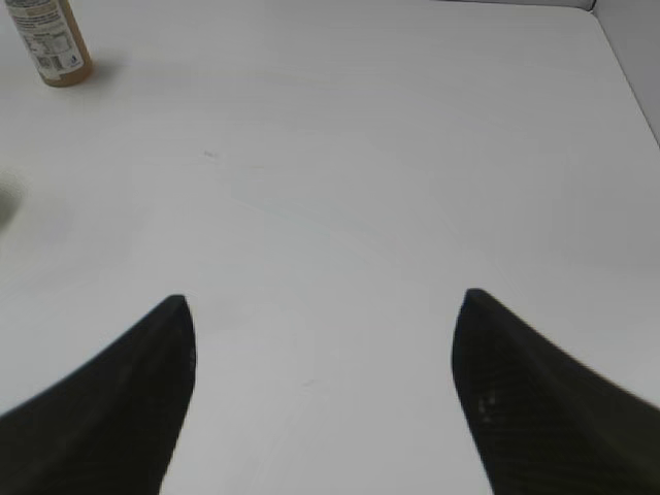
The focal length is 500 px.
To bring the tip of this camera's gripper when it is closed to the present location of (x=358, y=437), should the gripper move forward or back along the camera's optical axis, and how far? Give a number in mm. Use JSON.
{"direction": "forward", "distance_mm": 175}

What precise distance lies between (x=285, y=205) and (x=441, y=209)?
0.125 meters

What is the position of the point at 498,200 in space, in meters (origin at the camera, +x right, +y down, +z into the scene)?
(0.133, -0.023, 0.407)

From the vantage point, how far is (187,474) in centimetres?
28.4

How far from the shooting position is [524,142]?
44.7 centimetres

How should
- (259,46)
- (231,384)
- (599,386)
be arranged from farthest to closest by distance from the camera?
(259,46), (231,384), (599,386)

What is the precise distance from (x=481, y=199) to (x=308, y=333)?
17.9cm

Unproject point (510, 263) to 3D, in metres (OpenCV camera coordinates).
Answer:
(0.130, 0.025, 0.370)

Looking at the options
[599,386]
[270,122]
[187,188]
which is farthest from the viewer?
[270,122]

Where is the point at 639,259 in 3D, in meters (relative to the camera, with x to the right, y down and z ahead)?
(0.225, 0.022, 0.373)

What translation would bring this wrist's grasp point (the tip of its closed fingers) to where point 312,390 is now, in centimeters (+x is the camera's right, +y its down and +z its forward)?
(-1.1, 7.4, 19.1)

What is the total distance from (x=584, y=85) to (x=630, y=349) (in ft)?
0.913

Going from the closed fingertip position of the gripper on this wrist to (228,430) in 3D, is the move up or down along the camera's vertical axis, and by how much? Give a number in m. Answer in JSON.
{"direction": "down", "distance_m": 0.093}

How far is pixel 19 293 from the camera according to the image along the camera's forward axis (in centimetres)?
35.4

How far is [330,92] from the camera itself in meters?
0.490

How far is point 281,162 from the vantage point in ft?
1.422

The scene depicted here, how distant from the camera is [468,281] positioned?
14.22 inches

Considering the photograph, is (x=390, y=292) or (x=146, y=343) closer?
(x=146, y=343)

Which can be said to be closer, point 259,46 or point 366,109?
point 366,109

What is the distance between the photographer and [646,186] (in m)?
0.416

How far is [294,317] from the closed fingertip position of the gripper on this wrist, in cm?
22.6

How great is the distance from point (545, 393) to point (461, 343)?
0.036m

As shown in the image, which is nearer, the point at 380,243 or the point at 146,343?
the point at 146,343

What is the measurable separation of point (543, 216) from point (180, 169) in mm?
297

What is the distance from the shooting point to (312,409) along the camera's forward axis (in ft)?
1.003

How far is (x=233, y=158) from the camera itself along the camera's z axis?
43.6 centimetres

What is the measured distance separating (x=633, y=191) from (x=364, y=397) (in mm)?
280
